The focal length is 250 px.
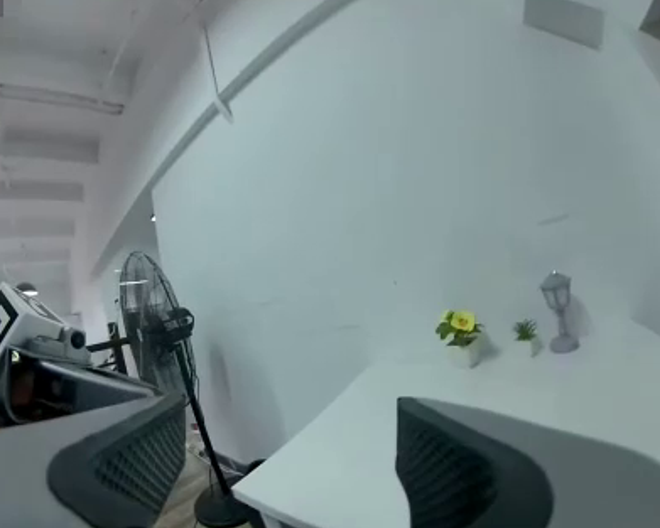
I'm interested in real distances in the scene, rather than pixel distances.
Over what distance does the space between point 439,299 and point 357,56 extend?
86.9 centimetres

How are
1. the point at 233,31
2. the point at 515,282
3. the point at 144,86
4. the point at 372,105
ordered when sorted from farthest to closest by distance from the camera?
1. the point at 144,86
2. the point at 233,31
3. the point at 372,105
4. the point at 515,282

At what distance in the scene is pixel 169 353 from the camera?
1.015 meters

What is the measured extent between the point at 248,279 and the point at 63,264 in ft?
18.177

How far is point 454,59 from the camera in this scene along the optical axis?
2.067 ft

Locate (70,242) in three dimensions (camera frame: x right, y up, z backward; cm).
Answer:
(-488.4, 43.4, -336.0)

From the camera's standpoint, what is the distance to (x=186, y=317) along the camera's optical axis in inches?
41.15

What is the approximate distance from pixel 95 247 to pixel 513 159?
12.842 feet

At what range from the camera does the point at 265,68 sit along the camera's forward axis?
98.2cm

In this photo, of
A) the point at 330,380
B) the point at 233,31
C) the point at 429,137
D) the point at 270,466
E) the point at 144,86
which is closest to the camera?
the point at 270,466

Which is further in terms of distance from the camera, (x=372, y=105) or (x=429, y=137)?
(x=372, y=105)

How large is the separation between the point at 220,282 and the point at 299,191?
0.629 metres

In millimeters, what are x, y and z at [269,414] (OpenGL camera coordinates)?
(-269, -714, -1080)

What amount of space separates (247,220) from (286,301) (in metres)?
0.402

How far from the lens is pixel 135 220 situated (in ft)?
6.143

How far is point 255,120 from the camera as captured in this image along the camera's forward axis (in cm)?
102.3

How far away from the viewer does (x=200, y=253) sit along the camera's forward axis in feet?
4.183

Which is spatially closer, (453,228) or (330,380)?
(453,228)

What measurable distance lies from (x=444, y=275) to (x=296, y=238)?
1.731 feet

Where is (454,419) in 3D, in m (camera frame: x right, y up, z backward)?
(0.039, -0.046, -0.068)

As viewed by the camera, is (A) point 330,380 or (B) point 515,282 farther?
(A) point 330,380

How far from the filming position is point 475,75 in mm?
608

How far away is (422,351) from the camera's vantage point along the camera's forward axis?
748 millimetres
